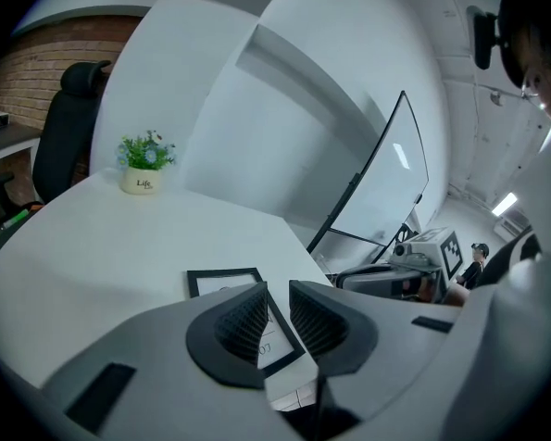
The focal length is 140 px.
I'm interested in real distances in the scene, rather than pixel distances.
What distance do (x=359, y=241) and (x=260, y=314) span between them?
5.811ft

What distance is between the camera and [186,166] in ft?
1.874

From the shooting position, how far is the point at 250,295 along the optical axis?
0.278 ft

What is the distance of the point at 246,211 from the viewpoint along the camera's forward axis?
23.14 inches

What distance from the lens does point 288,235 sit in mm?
582

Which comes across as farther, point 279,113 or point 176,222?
point 279,113

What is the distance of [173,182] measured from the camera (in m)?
0.443

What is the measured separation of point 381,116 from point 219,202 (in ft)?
3.411

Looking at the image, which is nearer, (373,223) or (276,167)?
(276,167)

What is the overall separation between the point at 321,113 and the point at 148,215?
2.963 feet

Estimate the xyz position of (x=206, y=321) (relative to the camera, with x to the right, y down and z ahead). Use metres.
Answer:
(-0.032, 0.048, 0.054)

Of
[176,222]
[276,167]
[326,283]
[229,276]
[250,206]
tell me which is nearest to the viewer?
[229,276]

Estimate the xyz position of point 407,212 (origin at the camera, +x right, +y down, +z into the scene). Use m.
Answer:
(1.359, -0.065, 1.114)

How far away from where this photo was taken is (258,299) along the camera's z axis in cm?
9.1

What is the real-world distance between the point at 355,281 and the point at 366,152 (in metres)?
1.126

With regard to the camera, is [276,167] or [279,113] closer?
[279,113]

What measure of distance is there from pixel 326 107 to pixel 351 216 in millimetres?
647

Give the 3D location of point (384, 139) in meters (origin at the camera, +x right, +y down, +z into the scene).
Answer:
(0.551, -0.404, 0.531)

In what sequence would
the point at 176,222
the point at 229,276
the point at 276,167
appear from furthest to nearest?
the point at 276,167
the point at 176,222
the point at 229,276

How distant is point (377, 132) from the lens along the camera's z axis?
2.140 ft

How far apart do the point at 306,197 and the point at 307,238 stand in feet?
1.295

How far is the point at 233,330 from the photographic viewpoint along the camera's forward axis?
66 mm

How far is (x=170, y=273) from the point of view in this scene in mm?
209
